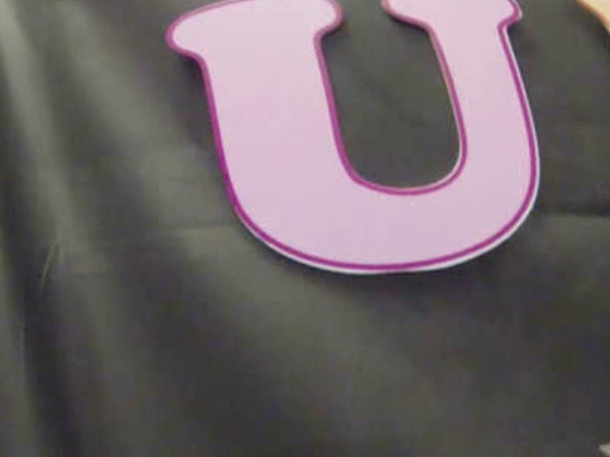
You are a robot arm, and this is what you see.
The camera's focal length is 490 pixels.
What's the z-distance of point (493, 373) from the camera?
About 387 mm
Roughly how far is point (17, 102) from point (288, 161) in the actual scene?
About 254 mm
At what distance from the camera does point (44, 310) appear?
About 375 mm
what is distance between point (149, 71) and point (243, 182)
About 148 mm
